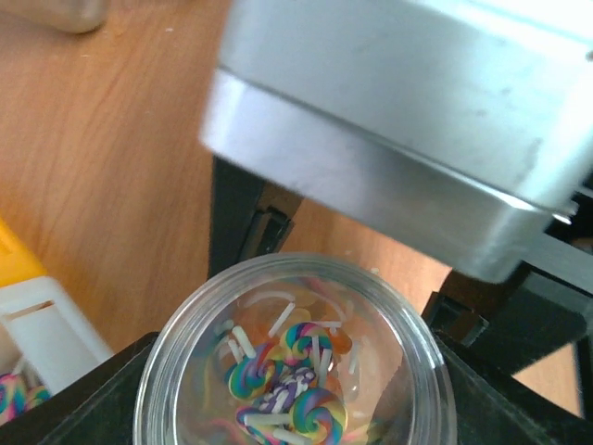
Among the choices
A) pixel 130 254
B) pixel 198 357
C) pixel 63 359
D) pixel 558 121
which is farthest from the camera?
pixel 130 254

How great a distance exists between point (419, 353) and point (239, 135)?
0.073m

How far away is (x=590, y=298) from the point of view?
0.277 ft

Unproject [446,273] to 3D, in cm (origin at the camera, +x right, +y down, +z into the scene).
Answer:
(9.1, 2.9, 21.5)

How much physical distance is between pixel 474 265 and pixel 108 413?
64 millimetres

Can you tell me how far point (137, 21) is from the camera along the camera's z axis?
27.3 centimetres

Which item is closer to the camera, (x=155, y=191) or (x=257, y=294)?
(x=257, y=294)

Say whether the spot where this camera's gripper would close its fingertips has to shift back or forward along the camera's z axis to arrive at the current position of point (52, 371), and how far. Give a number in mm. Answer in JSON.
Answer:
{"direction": "forward", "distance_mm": 58}

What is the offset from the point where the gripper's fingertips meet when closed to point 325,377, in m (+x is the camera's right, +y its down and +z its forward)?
(0.009, 0.011, 0.012)

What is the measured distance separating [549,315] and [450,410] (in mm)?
35

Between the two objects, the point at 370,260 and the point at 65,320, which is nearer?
the point at 65,320

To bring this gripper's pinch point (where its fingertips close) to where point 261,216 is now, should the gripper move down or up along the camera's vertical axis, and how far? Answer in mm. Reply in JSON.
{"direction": "up", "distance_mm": 37}

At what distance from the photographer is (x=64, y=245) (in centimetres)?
21.6

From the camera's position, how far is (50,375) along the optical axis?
15.2 cm

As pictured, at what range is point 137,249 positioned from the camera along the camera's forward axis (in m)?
0.216

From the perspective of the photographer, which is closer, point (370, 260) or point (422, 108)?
point (422, 108)

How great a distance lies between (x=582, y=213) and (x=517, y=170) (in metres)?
0.078

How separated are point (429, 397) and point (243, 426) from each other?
2.06 inches

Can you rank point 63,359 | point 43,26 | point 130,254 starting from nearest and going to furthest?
1. point 63,359
2. point 130,254
3. point 43,26

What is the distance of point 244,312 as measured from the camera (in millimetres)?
103

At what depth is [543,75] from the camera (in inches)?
1.28

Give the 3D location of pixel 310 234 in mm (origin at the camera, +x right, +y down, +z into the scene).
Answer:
(11, 6, 221)

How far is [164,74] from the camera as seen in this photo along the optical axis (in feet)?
0.844

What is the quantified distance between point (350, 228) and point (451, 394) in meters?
0.151

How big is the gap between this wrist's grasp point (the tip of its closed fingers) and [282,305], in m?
0.015

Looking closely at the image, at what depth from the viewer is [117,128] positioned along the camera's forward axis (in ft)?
0.796

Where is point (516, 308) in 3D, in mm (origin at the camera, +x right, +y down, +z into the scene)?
(56, 21, 90)
